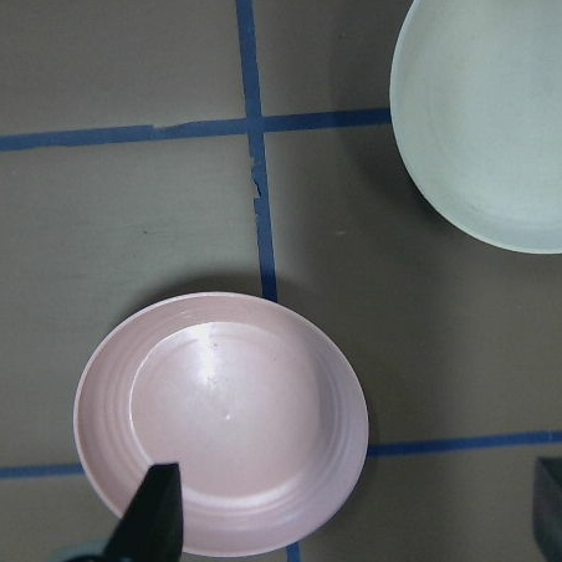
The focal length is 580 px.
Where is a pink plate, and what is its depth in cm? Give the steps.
Position in the image: (221, 384)
Endpoints: (93, 353), (349, 490)
Size in pixels = sqrt((349 - 93)^2 + (490 - 353)^2) = 290 px
Actual size: about 20.3 cm
Depth = focal length * actual size / size in pixels = 580 * 20.3 / 290 = 40.6 cm
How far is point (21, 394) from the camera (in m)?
0.421
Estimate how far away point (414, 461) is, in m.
0.436
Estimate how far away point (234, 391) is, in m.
0.418
